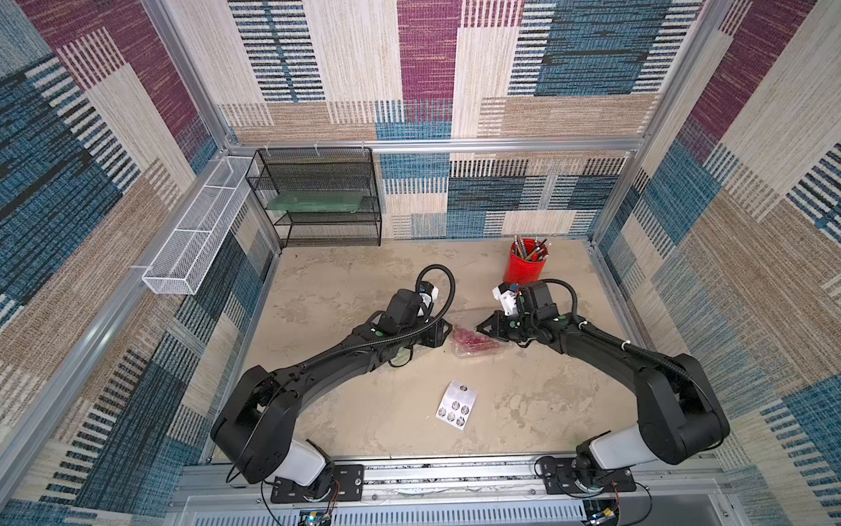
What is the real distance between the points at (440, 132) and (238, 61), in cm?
52.5
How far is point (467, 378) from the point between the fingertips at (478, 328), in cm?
14.1
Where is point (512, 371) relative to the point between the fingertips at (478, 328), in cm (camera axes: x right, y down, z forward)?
10.0, 12.4, 3.0
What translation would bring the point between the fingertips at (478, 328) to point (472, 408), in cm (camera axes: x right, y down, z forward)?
-2.2, 19.2, -5.0
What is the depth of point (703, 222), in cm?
78.5
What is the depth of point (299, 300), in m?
1.077
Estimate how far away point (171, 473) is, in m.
0.739
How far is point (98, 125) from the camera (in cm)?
58.1
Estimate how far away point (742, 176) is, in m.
0.687
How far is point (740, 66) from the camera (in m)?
0.689
